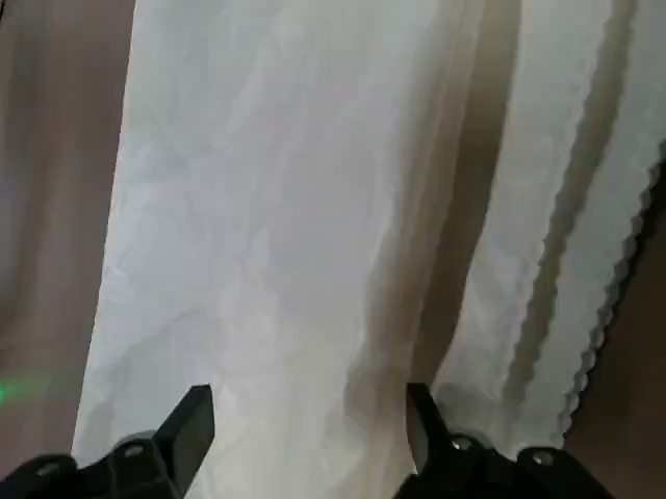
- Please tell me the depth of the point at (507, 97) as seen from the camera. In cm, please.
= 14
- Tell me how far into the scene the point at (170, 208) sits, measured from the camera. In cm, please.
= 30
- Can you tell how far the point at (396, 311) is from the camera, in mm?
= 165
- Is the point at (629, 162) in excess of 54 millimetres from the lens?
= Yep
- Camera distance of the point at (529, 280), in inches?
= 5
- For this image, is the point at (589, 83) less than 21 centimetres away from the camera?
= Yep
